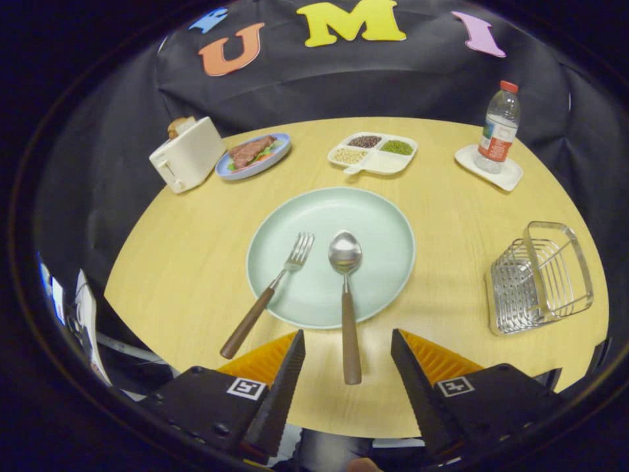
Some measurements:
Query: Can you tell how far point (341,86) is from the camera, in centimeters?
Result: 55.3 cm.
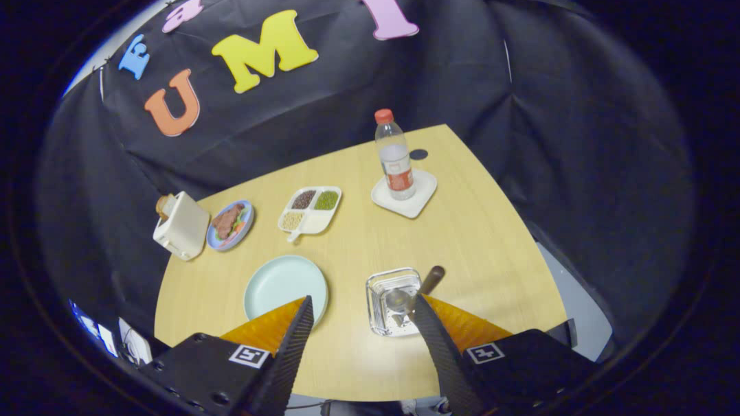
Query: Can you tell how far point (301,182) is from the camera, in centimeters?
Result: 69.1 cm.
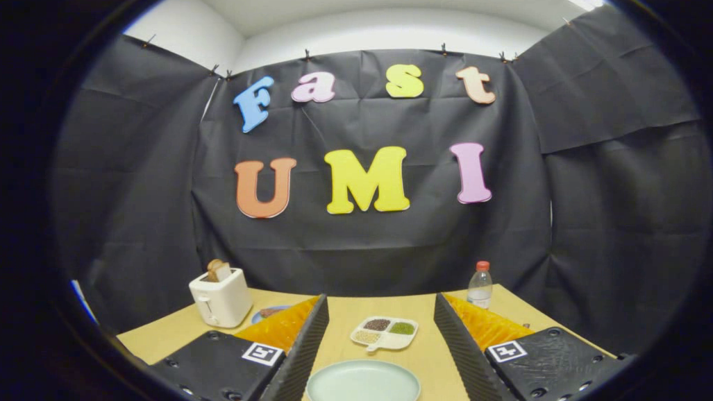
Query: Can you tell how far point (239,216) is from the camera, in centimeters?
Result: 95.9 cm.
